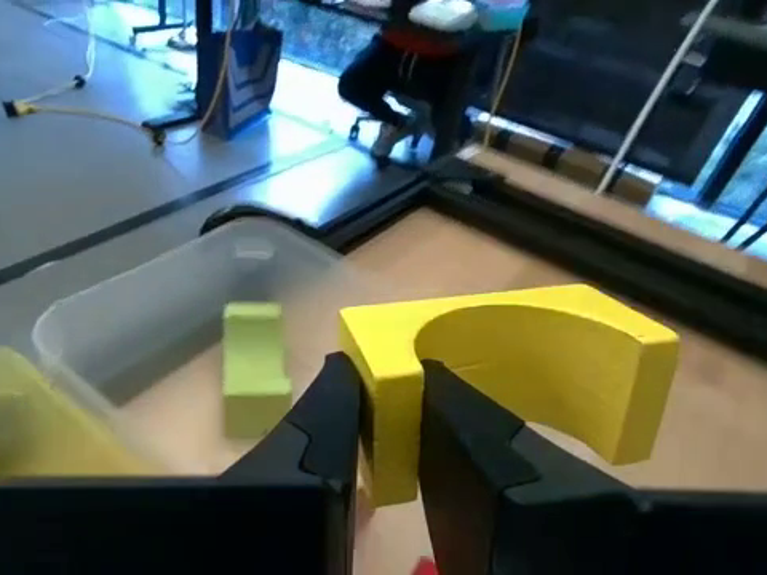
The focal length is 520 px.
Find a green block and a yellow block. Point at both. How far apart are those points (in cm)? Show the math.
Green block: at (256, 382), depth ≈ 22.9 cm
Yellow block: at (553, 348), depth ≈ 11.5 cm
Difference across the image ≈ 8.5 cm
Depth difference = 22.9 - 11.5 = 11.4 cm
Straight-line distance = √(difference across the image² + depth difference²) = √(8.5² + 11.4²) = 14.2 cm
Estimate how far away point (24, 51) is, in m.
3.281
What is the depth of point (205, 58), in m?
2.569
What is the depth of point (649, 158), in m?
2.764
